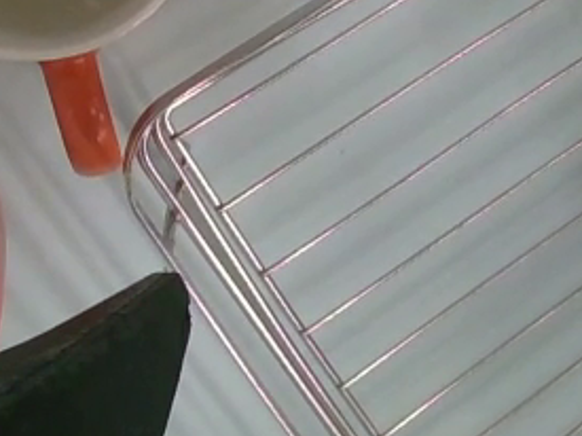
nearer of pixel (168,172) and pixel (134,15): pixel (134,15)
pixel (235,73)–pixel (168,172) distance (millimetres): 45
pixel (248,327) z distance from camera (millimetres): 341
